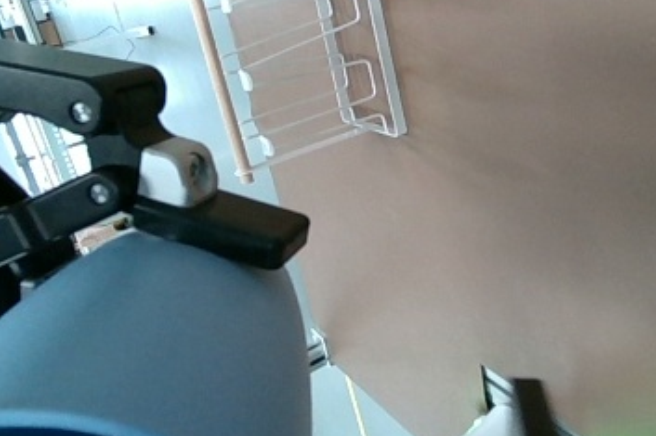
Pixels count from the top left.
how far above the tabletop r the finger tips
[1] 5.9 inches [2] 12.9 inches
2
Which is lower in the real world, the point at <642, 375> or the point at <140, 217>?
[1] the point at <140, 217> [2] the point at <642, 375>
2
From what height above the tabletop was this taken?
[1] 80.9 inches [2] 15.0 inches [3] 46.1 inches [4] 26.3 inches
2
